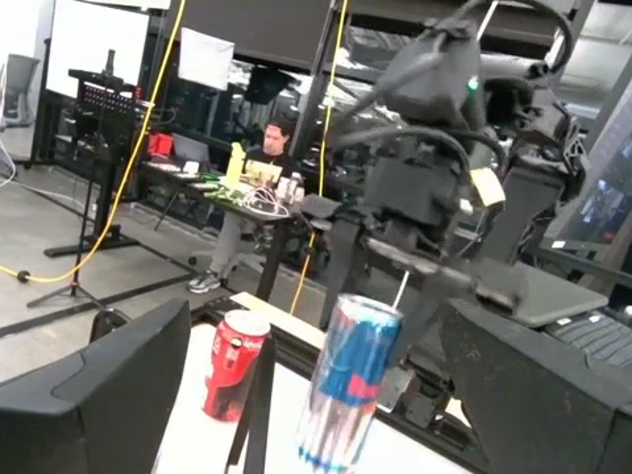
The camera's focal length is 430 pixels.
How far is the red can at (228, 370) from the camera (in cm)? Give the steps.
Physical span ≈ 12.9 cm
Endpoints: (212, 416), (249, 312)
Apparent span = √((249 - 212)² + (416 - 312)²) = 110 px
Distance from the camera = focal length × physical span / apparent span = 430 × 12.9 / 110 = 50.4 cm
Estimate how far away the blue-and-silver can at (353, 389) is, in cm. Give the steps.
Physical span ≈ 5.1 cm
Endpoints: (312, 377), (379, 397)
Apparent span = √((379 - 312)² + (397 - 377)²) = 70 px
Distance from the camera = focal length × physical span / apparent span = 430 × 5.1 / 70 = 31.3 cm
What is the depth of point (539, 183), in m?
0.523
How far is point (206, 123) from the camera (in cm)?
352.7
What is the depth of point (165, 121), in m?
2.830
